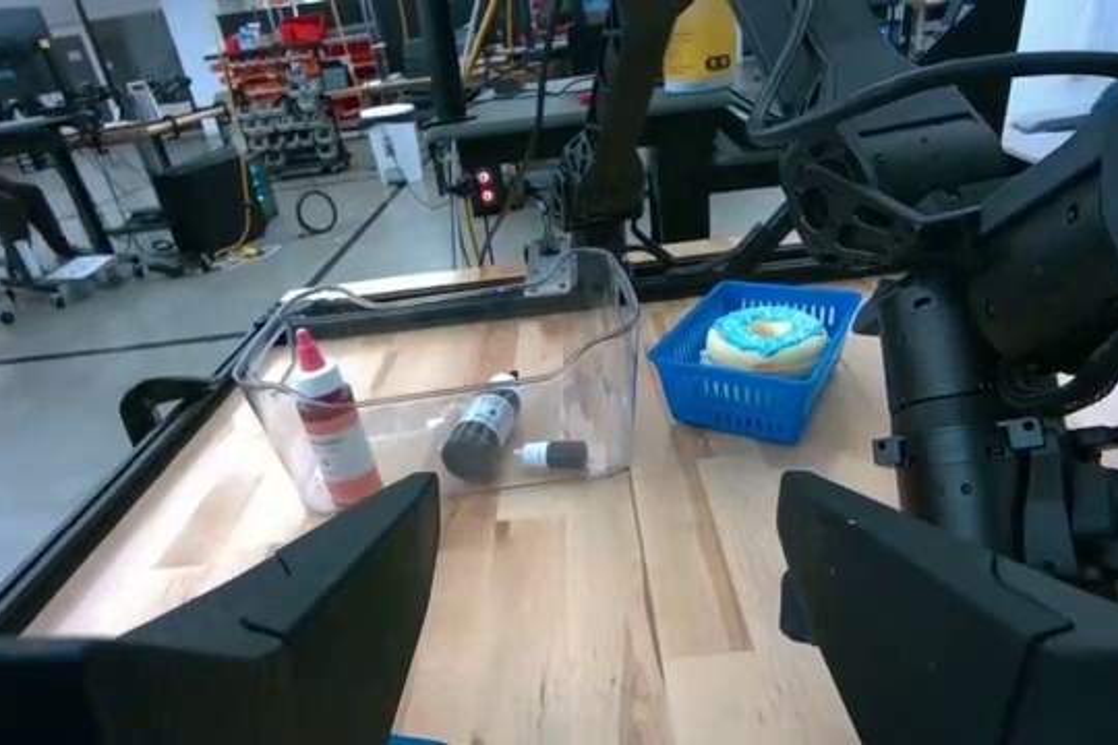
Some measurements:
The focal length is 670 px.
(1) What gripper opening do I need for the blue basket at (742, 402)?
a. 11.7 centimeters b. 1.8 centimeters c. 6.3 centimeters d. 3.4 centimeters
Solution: a.
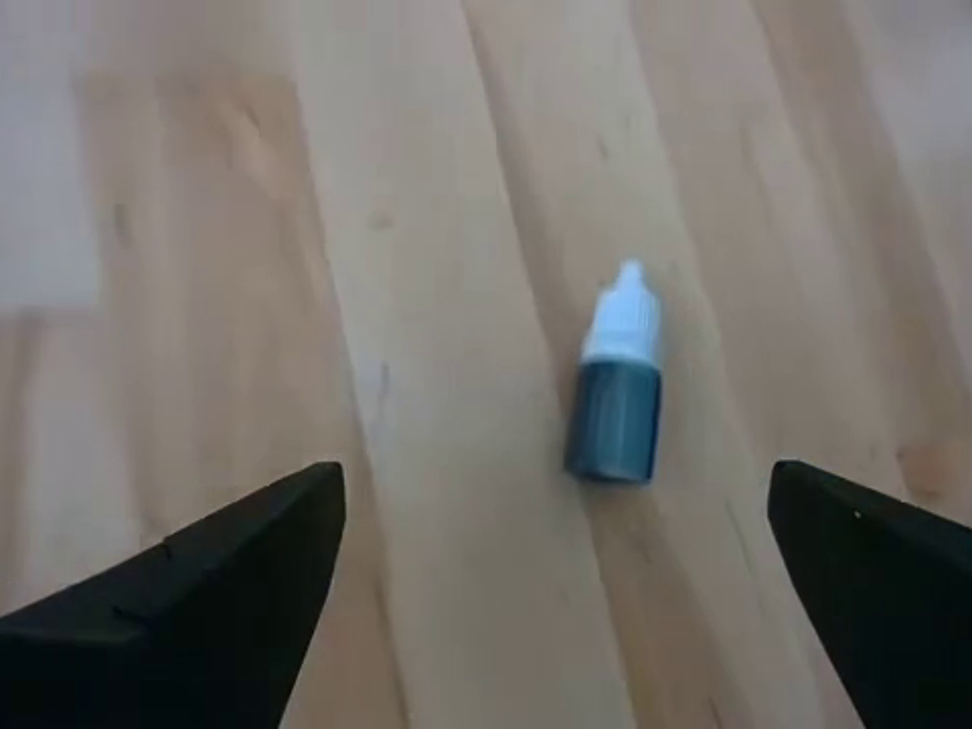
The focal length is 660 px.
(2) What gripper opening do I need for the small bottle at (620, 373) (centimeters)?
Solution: 1.6 centimeters
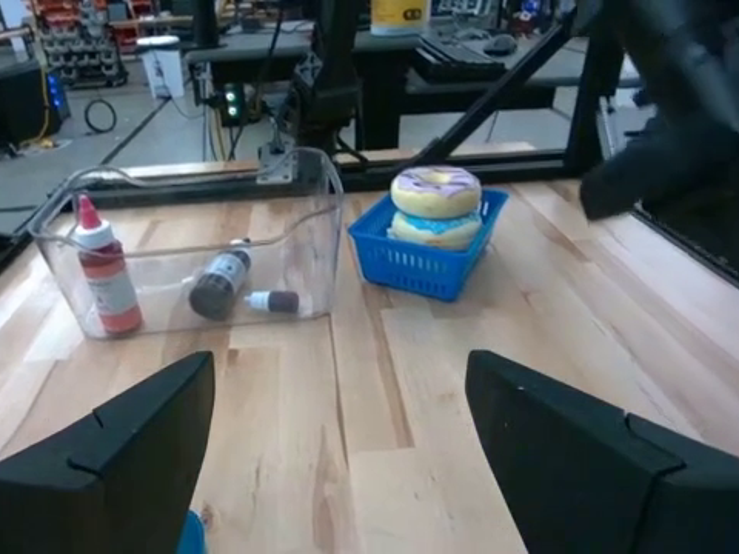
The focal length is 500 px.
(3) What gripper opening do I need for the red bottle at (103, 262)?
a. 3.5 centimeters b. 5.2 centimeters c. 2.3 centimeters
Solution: a.
